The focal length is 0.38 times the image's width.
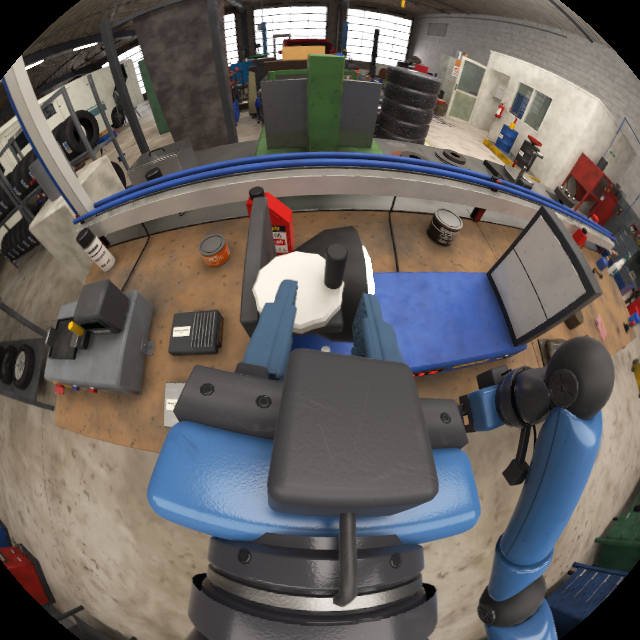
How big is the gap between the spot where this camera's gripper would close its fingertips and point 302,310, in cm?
3.8

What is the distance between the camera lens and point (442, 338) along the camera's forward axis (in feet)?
1.544

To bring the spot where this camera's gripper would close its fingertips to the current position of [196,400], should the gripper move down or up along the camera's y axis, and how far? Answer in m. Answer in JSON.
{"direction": "down", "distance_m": 0.034}

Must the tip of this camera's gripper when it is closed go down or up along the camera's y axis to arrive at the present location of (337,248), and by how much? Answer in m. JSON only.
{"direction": "up", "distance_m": 0.041}

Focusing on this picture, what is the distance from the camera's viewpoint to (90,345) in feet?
1.382

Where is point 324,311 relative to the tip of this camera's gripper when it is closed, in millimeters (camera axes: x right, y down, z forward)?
(-1, 3, 34)

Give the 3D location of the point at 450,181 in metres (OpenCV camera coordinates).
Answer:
(0.431, -0.457, 0.622)

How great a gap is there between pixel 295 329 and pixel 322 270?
0.058 m

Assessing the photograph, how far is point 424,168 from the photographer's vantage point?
1.884 ft

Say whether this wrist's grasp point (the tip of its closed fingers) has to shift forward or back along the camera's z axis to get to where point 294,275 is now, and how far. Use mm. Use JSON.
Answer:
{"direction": "forward", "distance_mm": 48}

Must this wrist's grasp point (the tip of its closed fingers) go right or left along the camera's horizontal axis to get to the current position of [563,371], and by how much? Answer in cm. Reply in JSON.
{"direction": "right", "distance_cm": 18.7}

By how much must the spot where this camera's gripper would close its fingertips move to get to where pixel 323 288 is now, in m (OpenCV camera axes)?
(-0.001, -0.016, 0.043)

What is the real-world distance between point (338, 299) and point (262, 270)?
7.3 centimetres

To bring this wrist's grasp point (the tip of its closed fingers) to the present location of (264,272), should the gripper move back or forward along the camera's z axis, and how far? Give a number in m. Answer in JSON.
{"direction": "forward", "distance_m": 0.049}

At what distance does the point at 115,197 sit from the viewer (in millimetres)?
535

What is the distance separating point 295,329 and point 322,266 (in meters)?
0.063

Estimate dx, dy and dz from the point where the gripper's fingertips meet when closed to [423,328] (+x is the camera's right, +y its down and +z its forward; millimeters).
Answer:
(215, 28, 322)

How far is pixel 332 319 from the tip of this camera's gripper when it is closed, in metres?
0.071

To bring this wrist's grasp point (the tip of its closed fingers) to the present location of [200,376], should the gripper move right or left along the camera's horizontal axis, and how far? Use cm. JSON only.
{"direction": "left", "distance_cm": 4.2}

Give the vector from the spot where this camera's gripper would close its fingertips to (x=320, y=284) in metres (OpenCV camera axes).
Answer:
(-0.004, -0.020, 0.044)
